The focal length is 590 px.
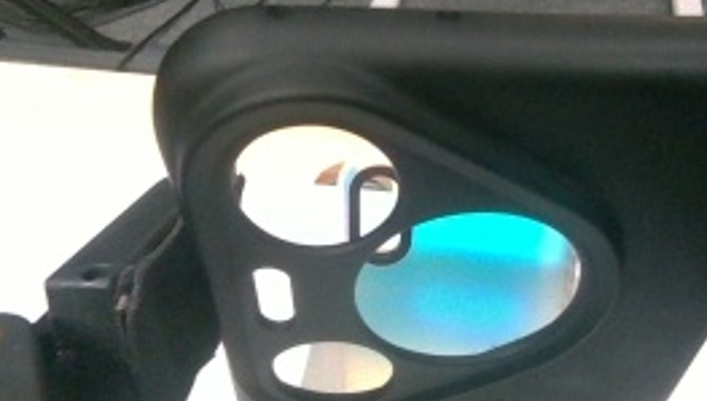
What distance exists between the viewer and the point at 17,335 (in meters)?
0.069

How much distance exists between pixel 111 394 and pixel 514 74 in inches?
2.37

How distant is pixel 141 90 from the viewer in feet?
1.392

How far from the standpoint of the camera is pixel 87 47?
1477mm

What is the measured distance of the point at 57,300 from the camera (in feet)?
0.230

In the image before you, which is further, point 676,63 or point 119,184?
point 119,184

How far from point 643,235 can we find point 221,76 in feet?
0.173

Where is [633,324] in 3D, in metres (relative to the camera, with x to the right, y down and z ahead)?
(0.039, 0.017, 0.078)

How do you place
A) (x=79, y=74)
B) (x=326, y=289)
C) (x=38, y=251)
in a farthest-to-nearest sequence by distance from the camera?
(x=79, y=74)
(x=38, y=251)
(x=326, y=289)

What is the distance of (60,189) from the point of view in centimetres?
35.4

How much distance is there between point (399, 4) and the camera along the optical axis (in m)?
1.505

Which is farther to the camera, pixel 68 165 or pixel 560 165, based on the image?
pixel 68 165

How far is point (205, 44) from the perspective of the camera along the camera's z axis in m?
0.062

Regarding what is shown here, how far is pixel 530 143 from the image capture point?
62 millimetres

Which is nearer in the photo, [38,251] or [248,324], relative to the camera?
[248,324]

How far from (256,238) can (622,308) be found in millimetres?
49

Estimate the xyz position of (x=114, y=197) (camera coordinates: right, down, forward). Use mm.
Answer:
(-134, -2, 346)

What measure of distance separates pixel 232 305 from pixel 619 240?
0.050m

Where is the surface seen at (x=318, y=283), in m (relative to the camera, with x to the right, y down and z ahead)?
(-0.004, 0.011, 0.078)

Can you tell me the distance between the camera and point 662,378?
0.085 metres

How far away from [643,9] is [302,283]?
163.3 centimetres

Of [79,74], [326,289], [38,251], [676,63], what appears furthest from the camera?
[79,74]

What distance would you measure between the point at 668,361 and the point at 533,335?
22 mm
